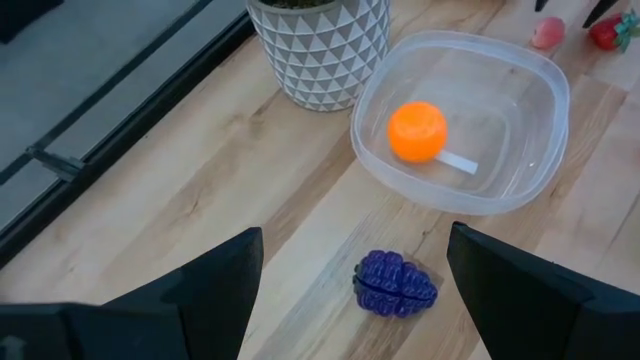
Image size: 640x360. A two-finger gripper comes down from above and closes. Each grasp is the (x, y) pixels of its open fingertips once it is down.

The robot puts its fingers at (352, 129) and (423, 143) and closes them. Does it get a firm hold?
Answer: No

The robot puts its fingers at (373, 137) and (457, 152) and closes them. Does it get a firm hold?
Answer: Yes

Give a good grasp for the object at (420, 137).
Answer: [[376, 136], [454, 148]]

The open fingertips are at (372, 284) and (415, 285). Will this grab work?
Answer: No

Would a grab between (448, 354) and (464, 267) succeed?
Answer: No

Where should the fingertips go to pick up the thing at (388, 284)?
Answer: [[387, 332], [399, 245]]

